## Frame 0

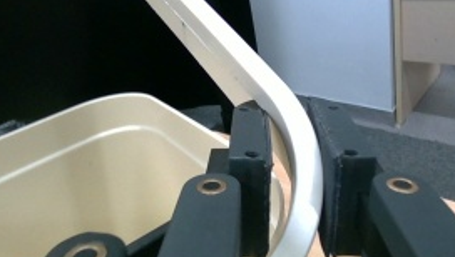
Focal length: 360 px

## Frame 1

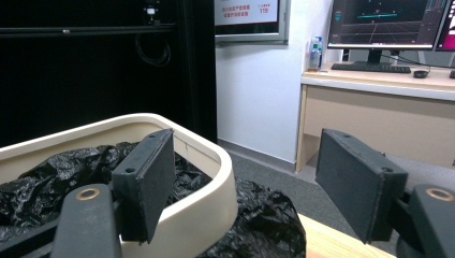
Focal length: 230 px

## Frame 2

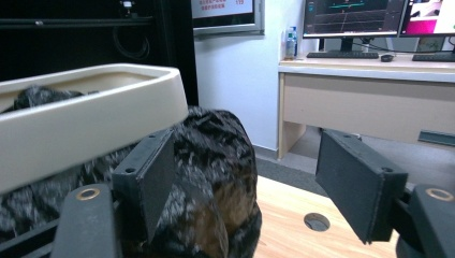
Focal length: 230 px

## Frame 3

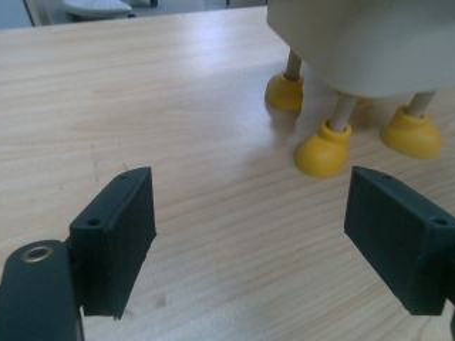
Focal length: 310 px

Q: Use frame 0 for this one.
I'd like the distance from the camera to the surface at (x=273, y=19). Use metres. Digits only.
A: 1.78
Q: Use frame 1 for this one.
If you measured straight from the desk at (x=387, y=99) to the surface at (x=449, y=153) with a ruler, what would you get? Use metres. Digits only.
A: 0.38
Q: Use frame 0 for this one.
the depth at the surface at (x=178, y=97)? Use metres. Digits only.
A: 1.80
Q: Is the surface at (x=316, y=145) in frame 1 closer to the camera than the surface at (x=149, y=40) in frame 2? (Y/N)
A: N.
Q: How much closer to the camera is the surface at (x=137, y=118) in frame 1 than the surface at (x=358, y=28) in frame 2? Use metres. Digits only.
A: 1.28
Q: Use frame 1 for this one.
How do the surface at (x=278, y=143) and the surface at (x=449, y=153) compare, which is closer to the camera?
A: surface at (x=449, y=153)
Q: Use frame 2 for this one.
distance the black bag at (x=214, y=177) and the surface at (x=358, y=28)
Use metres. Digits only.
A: 1.76
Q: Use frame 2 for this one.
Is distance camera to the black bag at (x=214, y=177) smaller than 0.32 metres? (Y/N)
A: Y.
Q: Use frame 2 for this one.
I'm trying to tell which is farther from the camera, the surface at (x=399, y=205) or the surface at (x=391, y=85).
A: surface at (x=391, y=85)
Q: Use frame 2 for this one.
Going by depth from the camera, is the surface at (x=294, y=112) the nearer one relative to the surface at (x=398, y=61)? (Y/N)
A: N.
